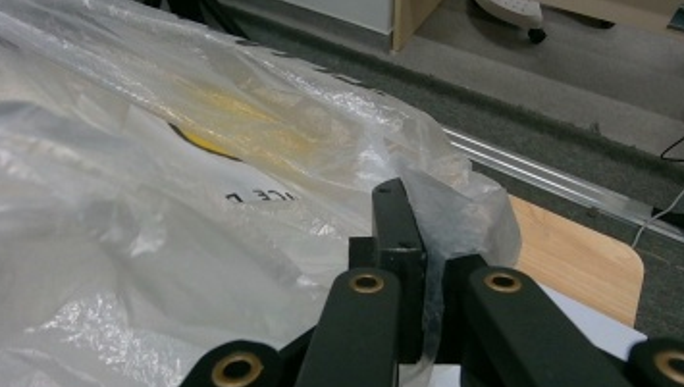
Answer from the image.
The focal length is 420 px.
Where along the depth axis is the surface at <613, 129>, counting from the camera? Its depth is about 1.275 metres.
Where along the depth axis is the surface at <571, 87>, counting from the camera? Its depth is about 1.400 metres.
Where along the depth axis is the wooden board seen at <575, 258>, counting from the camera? Its depth is about 0.401 metres.
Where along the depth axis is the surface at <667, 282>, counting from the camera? Its depth is about 1.008 metres.
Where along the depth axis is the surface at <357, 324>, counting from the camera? Its depth is about 0.060 metres.
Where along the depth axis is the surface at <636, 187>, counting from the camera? Its depth is about 1.145 metres.
